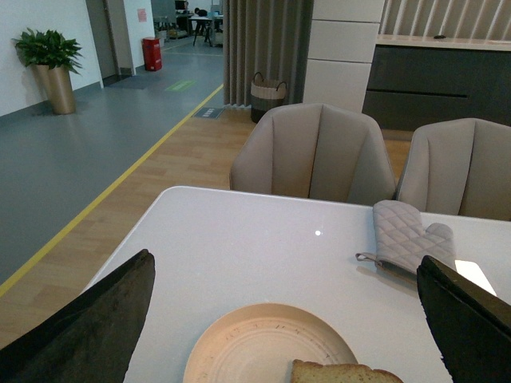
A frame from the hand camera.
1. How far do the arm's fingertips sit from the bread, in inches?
about 14.8 inches
